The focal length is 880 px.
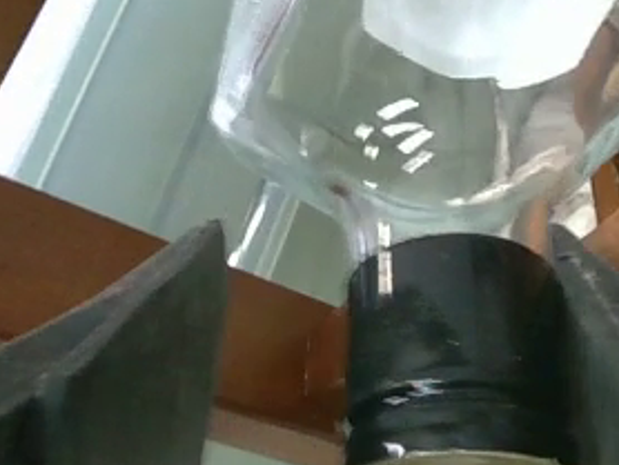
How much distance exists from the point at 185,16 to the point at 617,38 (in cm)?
24.1

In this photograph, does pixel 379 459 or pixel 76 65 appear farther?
pixel 76 65

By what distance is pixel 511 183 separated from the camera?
0.126 m

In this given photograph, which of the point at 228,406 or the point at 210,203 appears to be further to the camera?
the point at 210,203

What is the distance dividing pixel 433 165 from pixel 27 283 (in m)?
0.072

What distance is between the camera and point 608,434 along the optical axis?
0.099 metres

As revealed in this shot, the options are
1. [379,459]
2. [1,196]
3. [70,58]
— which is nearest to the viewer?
[379,459]

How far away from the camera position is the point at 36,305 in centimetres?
15.2

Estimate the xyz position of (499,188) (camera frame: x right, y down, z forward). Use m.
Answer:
(0.028, -0.006, 0.126)

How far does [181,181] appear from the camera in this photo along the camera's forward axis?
34.0 centimetres

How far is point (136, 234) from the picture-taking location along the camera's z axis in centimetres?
16.6

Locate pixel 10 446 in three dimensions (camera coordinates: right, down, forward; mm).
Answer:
(-25, 18, 79)

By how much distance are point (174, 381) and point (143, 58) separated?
22.9 centimetres

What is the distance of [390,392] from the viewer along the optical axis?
114mm

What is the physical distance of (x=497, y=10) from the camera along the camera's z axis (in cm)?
12.0

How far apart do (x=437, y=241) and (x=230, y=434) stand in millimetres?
68

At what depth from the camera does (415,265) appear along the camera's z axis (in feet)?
0.397

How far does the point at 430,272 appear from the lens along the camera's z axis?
0.393 feet

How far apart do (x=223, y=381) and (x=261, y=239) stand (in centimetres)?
17.4

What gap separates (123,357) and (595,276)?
2.39 inches

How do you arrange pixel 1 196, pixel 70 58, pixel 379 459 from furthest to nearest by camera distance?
pixel 70 58 → pixel 1 196 → pixel 379 459

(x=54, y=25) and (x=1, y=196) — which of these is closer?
(x=1, y=196)

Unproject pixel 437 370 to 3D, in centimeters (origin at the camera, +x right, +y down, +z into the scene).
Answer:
(1.7, 1.8, 11.3)
